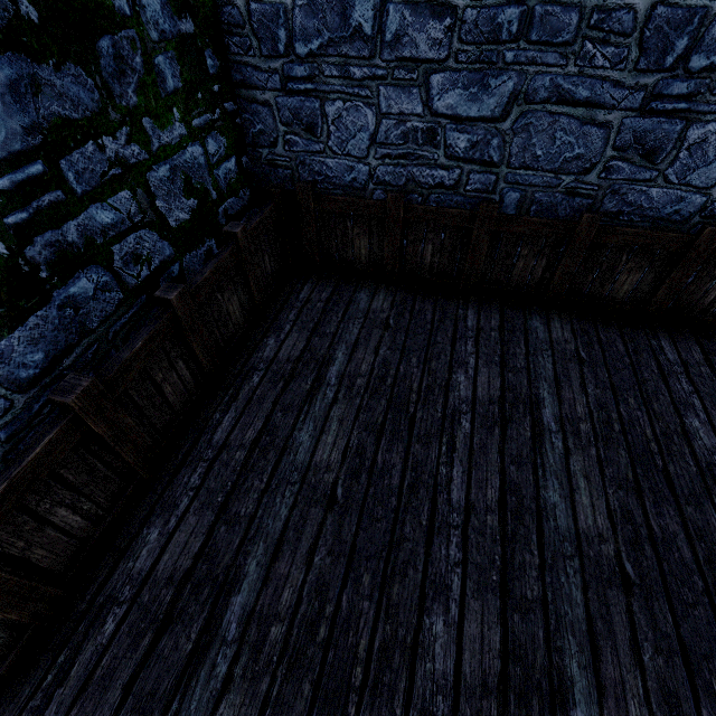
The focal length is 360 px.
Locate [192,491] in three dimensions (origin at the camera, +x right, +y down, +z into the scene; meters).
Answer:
(-1.26, 1.02, 2.74)

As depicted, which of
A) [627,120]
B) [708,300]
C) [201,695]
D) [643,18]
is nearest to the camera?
[201,695]

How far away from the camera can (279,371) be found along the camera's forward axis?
354 centimetres

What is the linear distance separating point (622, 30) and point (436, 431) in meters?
3.22

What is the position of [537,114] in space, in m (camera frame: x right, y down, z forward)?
(1.49, -2.03, 2.98)

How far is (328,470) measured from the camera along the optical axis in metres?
2.85

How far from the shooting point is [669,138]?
9.42 ft

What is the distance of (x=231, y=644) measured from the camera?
2.12 m

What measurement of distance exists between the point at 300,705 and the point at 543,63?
4568 mm

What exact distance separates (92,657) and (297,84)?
4517 mm

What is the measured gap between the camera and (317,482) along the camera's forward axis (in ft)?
9.12

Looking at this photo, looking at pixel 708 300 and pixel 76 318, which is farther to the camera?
pixel 708 300

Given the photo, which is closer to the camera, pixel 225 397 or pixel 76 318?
pixel 76 318

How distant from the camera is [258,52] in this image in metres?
3.17

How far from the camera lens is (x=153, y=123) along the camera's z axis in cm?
263

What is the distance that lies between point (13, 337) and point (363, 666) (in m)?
2.71

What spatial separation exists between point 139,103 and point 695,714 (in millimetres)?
4972

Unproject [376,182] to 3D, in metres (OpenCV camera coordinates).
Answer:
(0.19, -1.82, 3.72)

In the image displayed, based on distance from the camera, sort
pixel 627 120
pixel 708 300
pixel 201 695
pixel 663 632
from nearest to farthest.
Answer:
pixel 201 695 < pixel 663 632 < pixel 627 120 < pixel 708 300

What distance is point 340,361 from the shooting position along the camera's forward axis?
11.9 feet

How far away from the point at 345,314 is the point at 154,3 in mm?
2843

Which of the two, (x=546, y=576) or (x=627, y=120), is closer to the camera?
(x=546, y=576)

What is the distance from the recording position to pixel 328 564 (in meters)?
2.40
